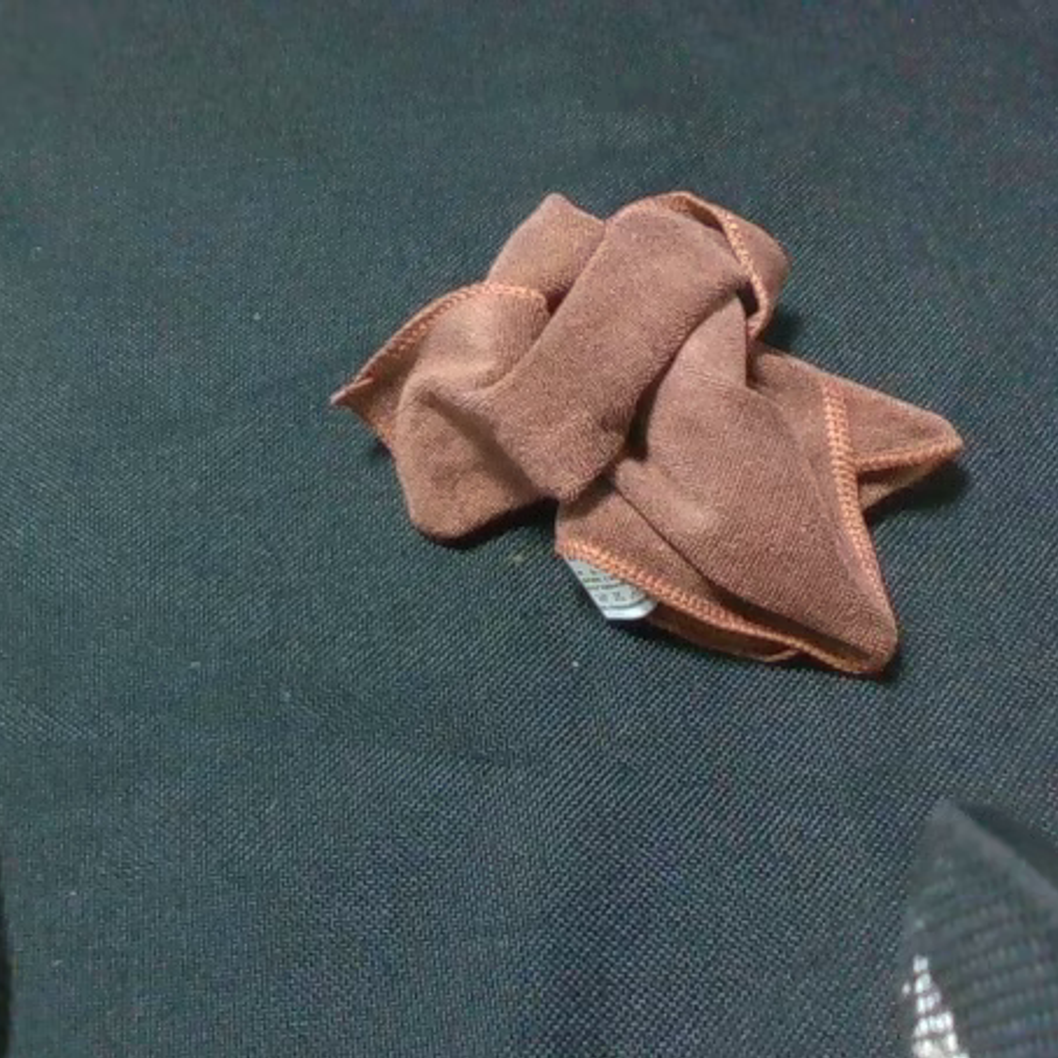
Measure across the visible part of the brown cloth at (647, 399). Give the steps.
True size ≈ 14.3 cm
Opposite edges: (424, 310), (885, 495)
Apparent size = √((885 − 424)² + (495 − 310)²) = 497 px
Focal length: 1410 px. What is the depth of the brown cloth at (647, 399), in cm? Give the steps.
Depth = focal length × true size / apparent size = 1410 × 14.3 / 497 = 40.6 cm
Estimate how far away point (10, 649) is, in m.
0.408
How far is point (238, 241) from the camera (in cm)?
48.8
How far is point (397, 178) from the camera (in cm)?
50.0
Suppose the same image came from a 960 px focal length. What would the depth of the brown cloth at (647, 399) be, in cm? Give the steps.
Depth = focal length × true size / apparent size = 960 × 14.3 / 497 = 27.6 cm
